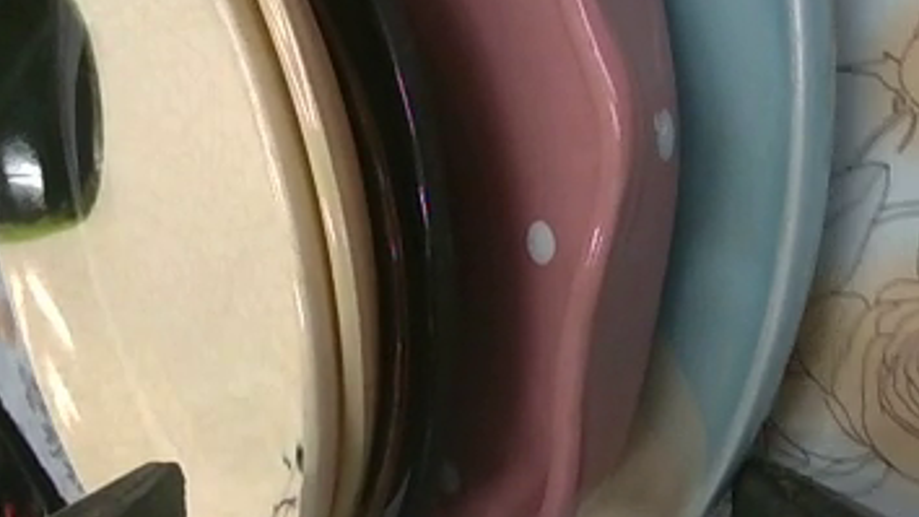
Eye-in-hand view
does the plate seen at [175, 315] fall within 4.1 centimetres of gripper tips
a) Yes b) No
b
